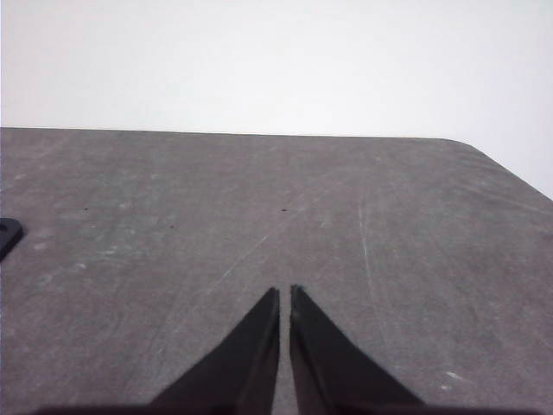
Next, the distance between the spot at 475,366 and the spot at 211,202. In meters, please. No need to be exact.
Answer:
0.32 m
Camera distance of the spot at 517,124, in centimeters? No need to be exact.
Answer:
74 cm
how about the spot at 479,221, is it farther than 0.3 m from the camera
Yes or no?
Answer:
Yes
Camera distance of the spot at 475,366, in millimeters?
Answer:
284 mm
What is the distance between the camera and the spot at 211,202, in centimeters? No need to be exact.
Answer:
48 cm
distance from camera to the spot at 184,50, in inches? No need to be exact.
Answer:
25 in
